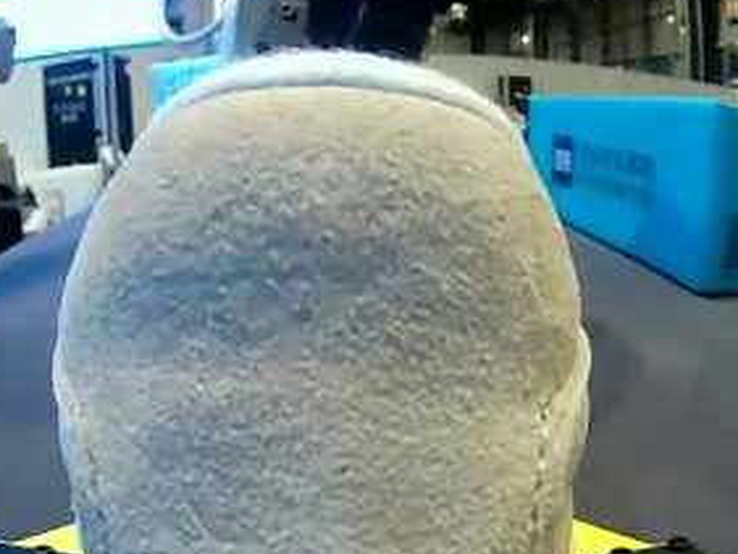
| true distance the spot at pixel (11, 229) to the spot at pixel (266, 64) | 155 inches |
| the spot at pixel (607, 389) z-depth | 9 inches |
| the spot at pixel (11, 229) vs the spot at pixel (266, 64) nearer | the spot at pixel (266, 64) |
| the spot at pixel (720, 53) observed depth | 192 inches |
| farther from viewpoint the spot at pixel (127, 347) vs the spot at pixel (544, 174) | the spot at pixel (544, 174) |
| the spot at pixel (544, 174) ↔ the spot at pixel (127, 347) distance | 25 inches |
